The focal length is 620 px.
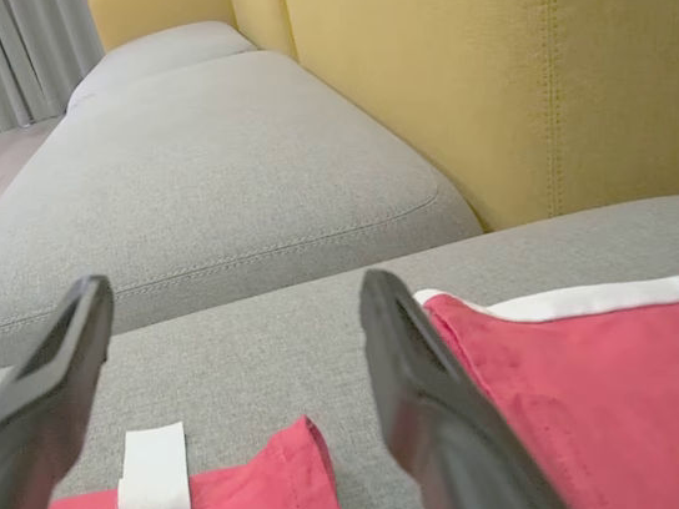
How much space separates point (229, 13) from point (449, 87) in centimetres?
216.6

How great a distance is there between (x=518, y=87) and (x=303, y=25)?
859mm

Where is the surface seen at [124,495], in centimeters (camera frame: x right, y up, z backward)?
(-7.9, -9.0, -21.8)

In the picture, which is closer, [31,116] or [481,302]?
[481,302]

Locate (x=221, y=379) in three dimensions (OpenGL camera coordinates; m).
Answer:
(-0.058, -0.062, -0.299)

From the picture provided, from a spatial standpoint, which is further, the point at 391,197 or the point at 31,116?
the point at 31,116

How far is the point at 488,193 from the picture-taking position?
595 mm

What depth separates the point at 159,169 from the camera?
667 mm

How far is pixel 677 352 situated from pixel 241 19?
2.18 m

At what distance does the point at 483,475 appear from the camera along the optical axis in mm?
74

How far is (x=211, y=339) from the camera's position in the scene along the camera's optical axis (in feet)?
1.13

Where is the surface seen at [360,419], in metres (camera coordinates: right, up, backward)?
(0.008, -0.067, -0.257)

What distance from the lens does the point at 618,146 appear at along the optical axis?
51.2cm

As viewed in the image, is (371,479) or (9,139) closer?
(371,479)

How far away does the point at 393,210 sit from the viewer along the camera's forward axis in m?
0.55

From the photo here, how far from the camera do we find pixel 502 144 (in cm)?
55.8

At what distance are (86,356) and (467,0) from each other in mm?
533

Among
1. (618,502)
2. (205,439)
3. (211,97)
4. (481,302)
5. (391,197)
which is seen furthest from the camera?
(211,97)

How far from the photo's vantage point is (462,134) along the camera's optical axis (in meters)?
0.61

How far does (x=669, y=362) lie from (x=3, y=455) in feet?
0.70

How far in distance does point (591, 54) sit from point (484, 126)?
0.360ft

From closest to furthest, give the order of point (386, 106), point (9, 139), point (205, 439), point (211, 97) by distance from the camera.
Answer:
point (205, 439)
point (386, 106)
point (211, 97)
point (9, 139)

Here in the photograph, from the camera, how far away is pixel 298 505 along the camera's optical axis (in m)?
0.19
